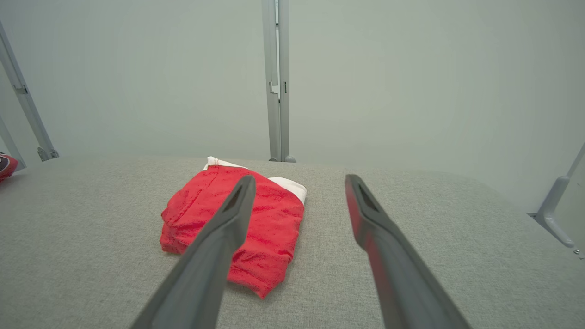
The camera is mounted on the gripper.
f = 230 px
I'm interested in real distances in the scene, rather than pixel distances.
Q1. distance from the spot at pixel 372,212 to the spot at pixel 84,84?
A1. 1116 mm

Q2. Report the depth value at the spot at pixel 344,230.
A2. 302 mm

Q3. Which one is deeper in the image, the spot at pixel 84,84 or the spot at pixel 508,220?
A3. the spot at pixel 84,84

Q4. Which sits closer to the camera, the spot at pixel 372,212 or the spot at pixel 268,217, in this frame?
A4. the spot at pixel 372,212

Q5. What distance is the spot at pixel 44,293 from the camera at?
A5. 222 mm

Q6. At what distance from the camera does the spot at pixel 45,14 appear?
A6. 713 mm

